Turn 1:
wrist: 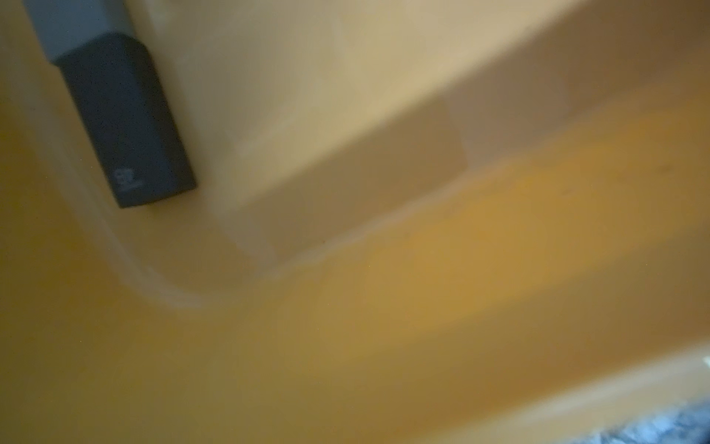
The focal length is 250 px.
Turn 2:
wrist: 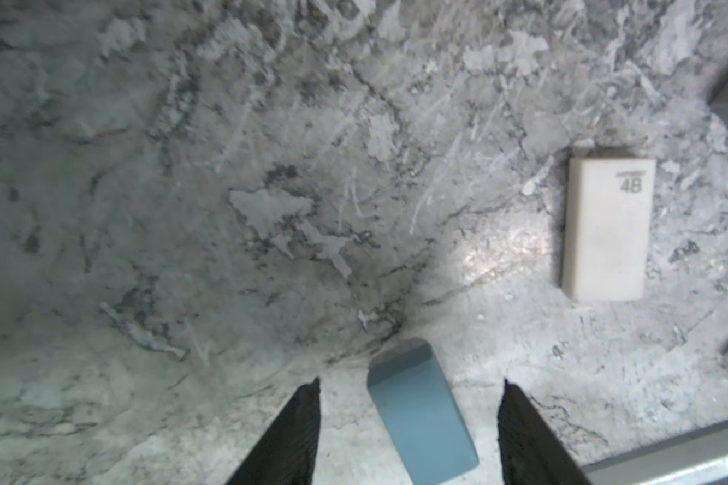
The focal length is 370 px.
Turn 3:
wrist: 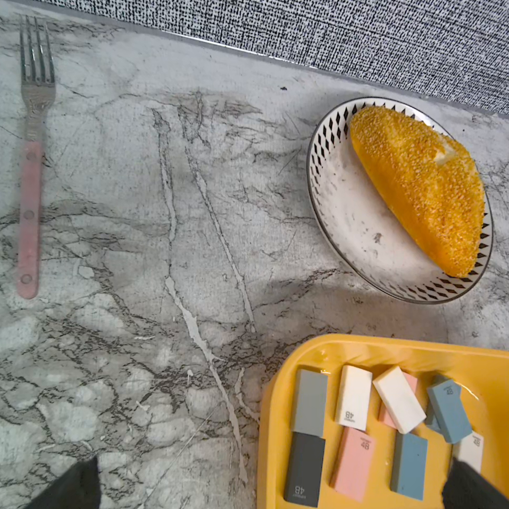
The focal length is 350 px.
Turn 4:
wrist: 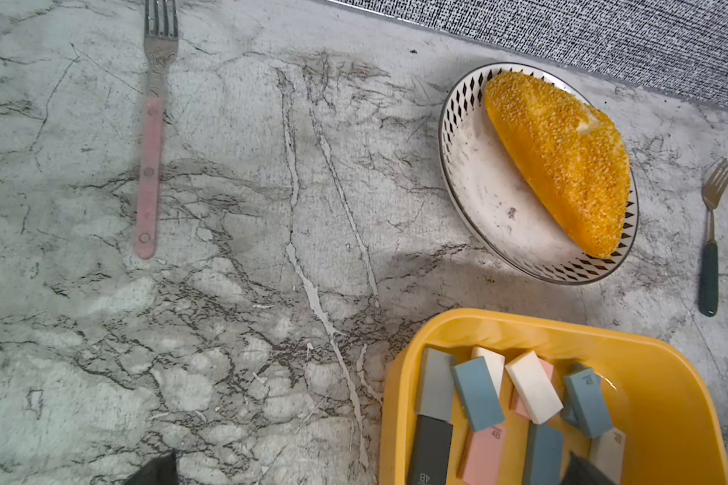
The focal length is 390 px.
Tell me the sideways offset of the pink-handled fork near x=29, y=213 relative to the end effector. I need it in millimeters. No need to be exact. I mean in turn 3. 168 mm to the left or so.
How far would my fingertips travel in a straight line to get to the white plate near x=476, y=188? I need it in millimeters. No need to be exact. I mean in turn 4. 288 mm away.
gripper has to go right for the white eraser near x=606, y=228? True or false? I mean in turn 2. true
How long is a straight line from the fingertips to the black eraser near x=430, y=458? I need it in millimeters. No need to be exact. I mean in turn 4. Roughly 184 mm.
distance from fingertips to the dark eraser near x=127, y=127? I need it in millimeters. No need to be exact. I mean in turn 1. 108 mm, roughly.
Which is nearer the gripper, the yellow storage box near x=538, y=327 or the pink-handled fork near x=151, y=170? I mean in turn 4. That would be the yellow storage box.
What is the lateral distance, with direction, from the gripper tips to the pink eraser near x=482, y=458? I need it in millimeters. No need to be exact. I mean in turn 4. 84 mm to the right to line up with the pink eraser near x=482, y=458.
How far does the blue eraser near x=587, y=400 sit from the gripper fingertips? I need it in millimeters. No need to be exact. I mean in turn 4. 272 mm away.
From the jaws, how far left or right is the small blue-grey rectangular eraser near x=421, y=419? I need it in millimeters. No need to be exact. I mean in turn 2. It comes to 6 mm to the right.
